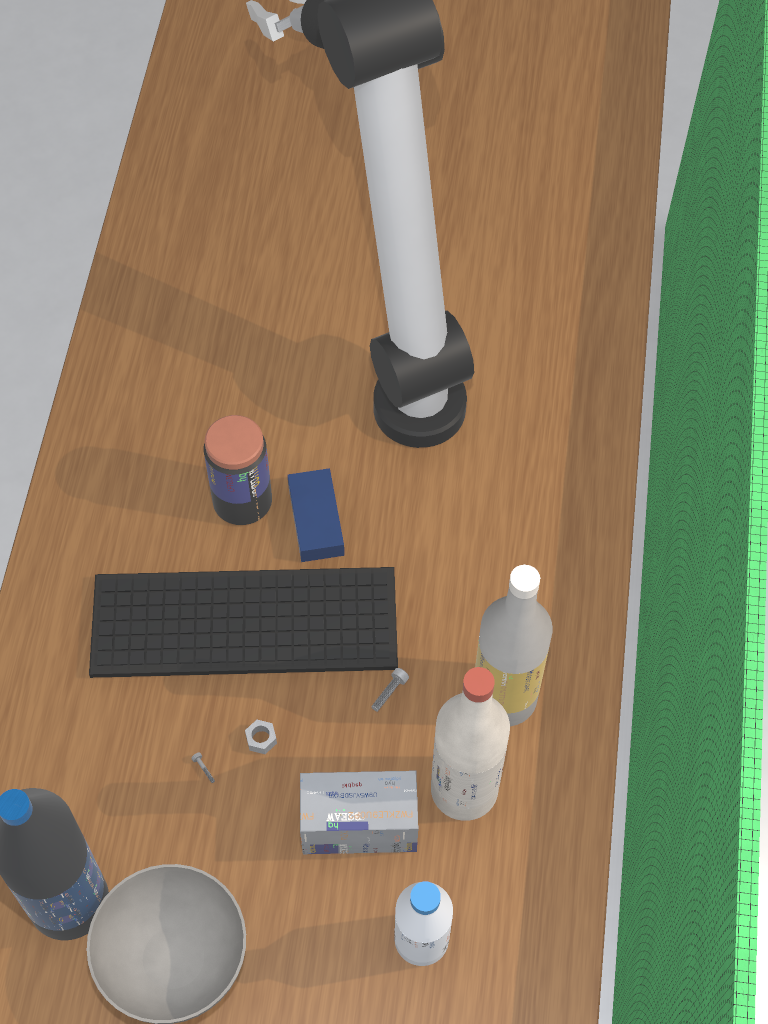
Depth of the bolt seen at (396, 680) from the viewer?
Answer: 189 cm
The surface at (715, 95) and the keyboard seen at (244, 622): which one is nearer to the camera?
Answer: The keyboard seen at (244, 622)
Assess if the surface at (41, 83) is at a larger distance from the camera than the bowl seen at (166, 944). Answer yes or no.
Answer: Yes
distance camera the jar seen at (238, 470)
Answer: 189 cm
